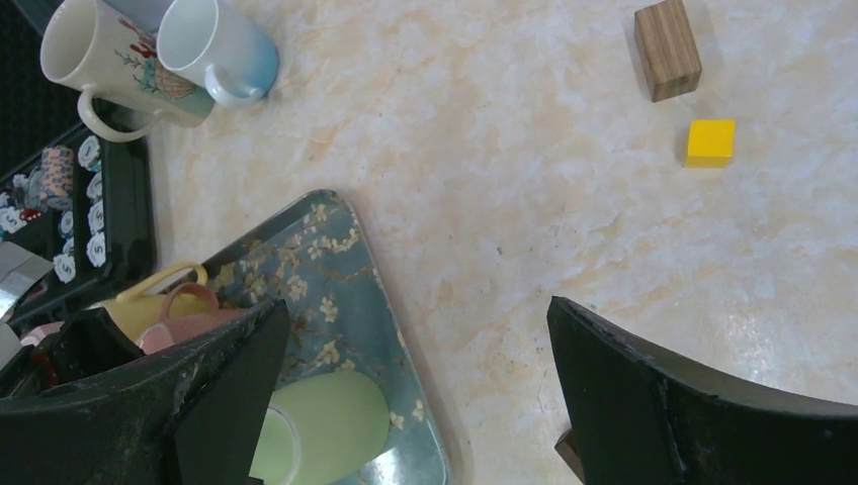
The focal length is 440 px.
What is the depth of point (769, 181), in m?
0.288
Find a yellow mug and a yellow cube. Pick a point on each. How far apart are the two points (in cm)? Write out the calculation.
Yellow mug: pixel (133, 308), depth ≈ 39.1 cm
Yellow cube: pixel (710, 135), depth ≈ 28.5 cm
Gap in the image plane ≈ 47.0 cm
Depth gap = 39.1 - 28.5 = 10.6 cm
Total distance = √(gap in the image plane² + depth gap²) = √(47.0² + 10.6²) = 48.2 cm
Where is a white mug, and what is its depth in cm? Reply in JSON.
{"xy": [219, 51], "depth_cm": 42.0}
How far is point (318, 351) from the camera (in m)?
0.407
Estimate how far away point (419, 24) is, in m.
0.423
